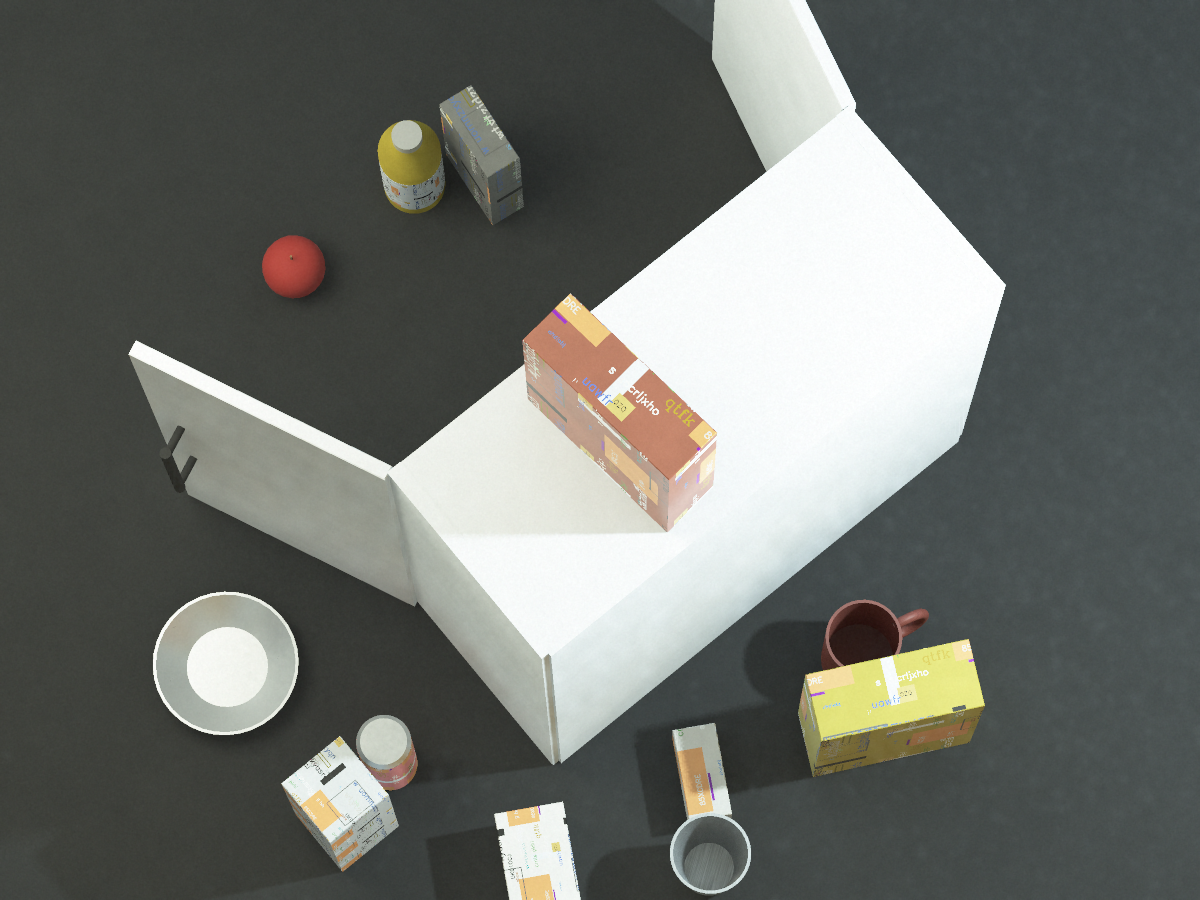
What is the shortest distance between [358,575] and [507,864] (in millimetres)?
334

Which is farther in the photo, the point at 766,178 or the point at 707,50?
the point at 707,50

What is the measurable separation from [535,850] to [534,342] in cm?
77.0

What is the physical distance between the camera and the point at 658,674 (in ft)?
14.854

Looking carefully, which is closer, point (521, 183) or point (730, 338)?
point (730, 338)

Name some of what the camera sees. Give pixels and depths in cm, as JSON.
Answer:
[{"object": "box", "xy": [341, 803], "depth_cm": 435.9}, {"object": "cup", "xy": [710, 853], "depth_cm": 453.9}]

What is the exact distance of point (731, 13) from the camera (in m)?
4.484

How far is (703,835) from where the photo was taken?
14.809 ft

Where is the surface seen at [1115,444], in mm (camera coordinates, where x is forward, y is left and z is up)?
(4634, -514, 5)

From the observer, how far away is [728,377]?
4.070 m

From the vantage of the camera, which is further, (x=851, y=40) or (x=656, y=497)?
(x=851, y=40)

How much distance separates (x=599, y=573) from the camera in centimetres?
403.0

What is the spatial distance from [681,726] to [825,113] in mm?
690

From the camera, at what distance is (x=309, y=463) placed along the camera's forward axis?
4.150 metres

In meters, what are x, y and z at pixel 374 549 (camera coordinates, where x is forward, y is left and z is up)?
(4.403, 0.214, -0.094)

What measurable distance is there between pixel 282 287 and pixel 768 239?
70.8 cm

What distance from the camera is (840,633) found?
458.8cm

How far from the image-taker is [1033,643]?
4.588 metres
